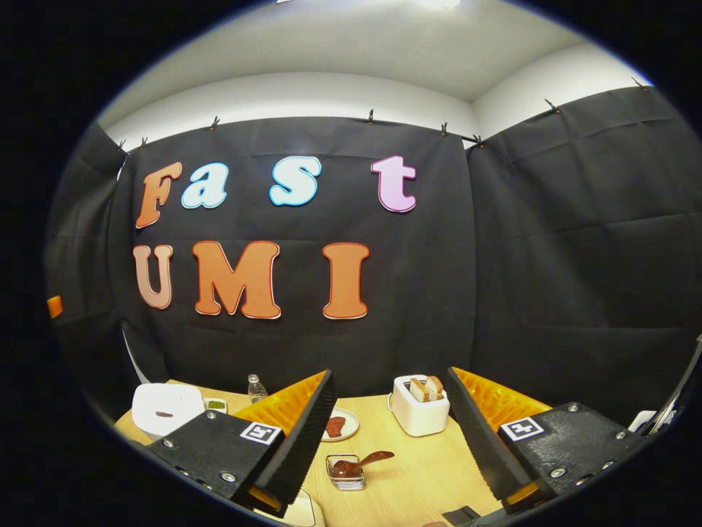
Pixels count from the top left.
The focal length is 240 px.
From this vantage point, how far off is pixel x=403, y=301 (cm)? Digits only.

83.3

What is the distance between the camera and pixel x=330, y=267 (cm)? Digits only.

81.9

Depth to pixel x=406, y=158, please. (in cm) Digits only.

88.8

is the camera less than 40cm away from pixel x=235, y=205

no

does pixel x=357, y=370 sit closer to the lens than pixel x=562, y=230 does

no

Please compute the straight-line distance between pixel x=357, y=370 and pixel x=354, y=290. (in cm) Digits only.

35.6

